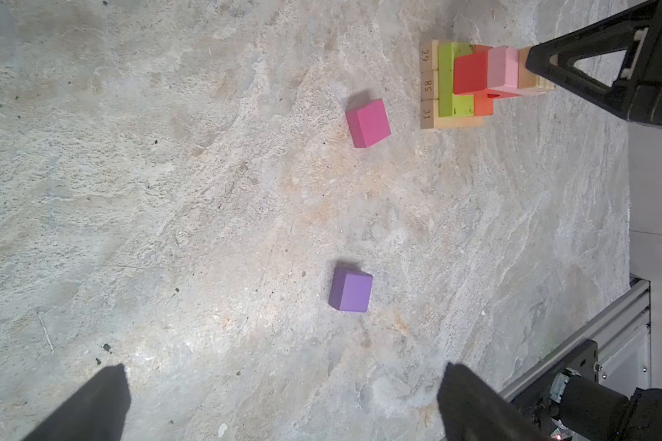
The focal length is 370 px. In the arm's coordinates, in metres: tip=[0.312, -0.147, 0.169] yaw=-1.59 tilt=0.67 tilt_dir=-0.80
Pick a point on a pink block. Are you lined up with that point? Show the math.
Pink block: pixel (366, 119)
Where the gripper would land if lowered straight down: (155, 257)
Gap right in the image ≈ 0.159 m
Gap up in the image ≈ 0.090 m
Image right, in the arm's axes = (cos(yaw), sin(yaw)) = (cos(-1.59), sin(-1.59)) = (-0.019, -1.000)
Image up, in the arm's axes = (-sin(yaw), cos(yaw)) = (1.000, -0.019)
Move = gap right × image right + gap up × image up = 0.159 × (-0.019, -1.000) + 0.090 × (1.000, -0.019) = (0.087, -0.161) m
New position = tip + move = (0.312, -0.147) + (0.087, -0.161) = (0.399, -0.308) m
Length of the move = √(0.087² + (-0.161)²) = 0.183 m
Lined up (within 0.02 m)? 0.183 ≥ 0.02, so no
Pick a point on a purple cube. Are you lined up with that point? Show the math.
Purple cube: pixel (352, 283)
Where the gripper would land if lowered straight down: (155, 257)
Gap right in the image ≈ 0.149 m
Gap up in the image ≈ -0.033 m
Image right, in the arm's axes = (cos(yaw), sin(yaw)) = (cos(-1.59), sin(-1.59)) = (-0.019, -1.000)
Image up, in the arm's axes = (-sin(yaw), cos(yaw)) = (1.000, -0.019)
Move = gap right × image right + gap up × image up = 0.149 × (-0.019, -1.000) + (-0.033) × (1.000, -0.019) = (-0.036, -0.148) m
New position = tip + move = (0.312, -0.147) + (-0.036, -0.148) = (0.276, -0.295) m
Length of the move = √((-0.036)² + (-0.148)²) = 0.152 m
Lined up (within 0.02 m)? 0.152 ≥ 0.02, so no
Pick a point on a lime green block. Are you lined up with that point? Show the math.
Lime green block: pixel (453, 105)
Where the gripper would land if lowered straight down: (155, 257)
Gap right in the image ≈ 0.247 m
Gap up in the image ≈ 0.105 m
Image right, in the arm's axes = (cos(yaw), sin(yaw)) = (cos(-1.59), sin(-1.59)) = (-0.019, -1.000)
Image up, in the arm's axes = (-sin(yaw), cos(yaw)) = (1.000, -0.019)
Move = gap right × image right + gap up × image up = 0.247 × (-0.019, -1.000) + 0.105 × (1.000, -0.019) = (0.100, -0.249) m
New position = tip + move = (0.312, -0.147) + (0.100, -0.249) = (0.412, -0.396) m
Length of the move = √(0.100² + (-0.249)²) = 0.268 m
Lined up (within 0.02 m)? 0.268 ≥ 0.02, so no
